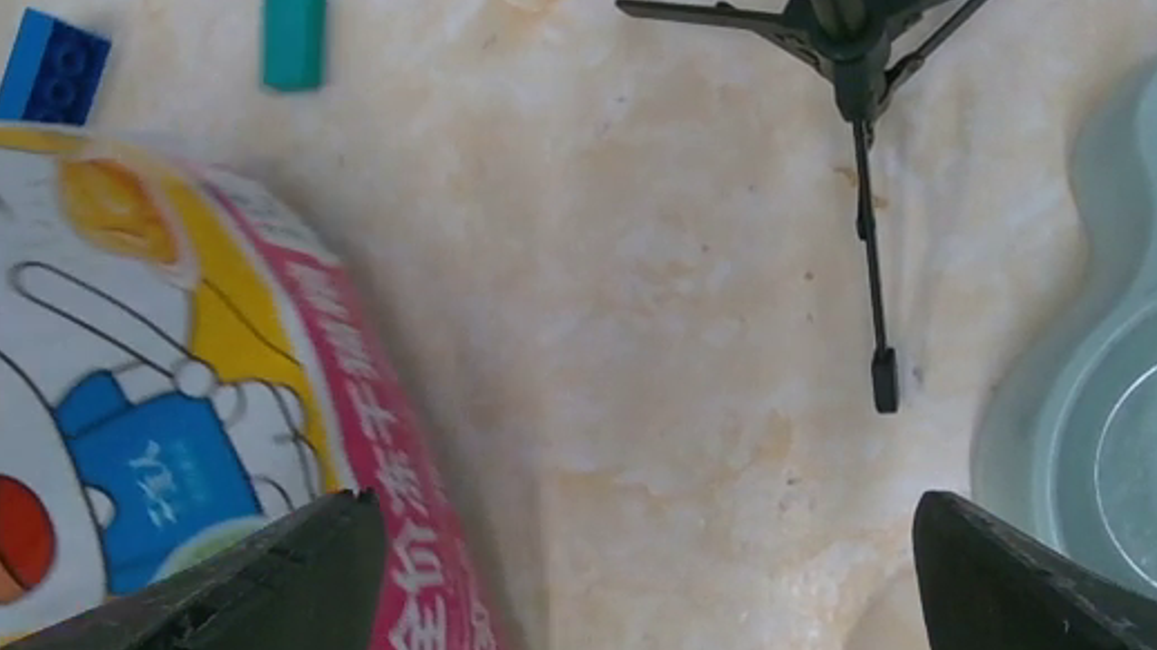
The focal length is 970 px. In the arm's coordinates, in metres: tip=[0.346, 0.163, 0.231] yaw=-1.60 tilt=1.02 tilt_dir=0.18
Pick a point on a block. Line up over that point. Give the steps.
Block: pixel (56, 61)
Spot straight below the gripper: (834, 496)
Error right in the image ≈ -0.348 m
Error up in the image ≈ 0.194 m
Image right, in the arm's axes = (cos(yaw), sin(yaw)) = (cos(-1.60), sin(-1.60)) = (-0.029, -1.000)
Image up, in the arm's axes = (-sin(yaw), cos(yaw)) = (1.000, -0.029)
Move = error right × image right + error up × image up = -0.348 × (-0.029, -1.000) + 0.194 × (1.000, -0.029) = (0.204, 0.342) m
Goal = tip + move = (0.346, 0.163) + (0.204, 0.342) = (0.550, 0.505) m
Length of the move = √(0.204² + 0.342²) = 0.398 m
Already lined up (within 0.02 m)? 0.398 ≥ 0.02, so no
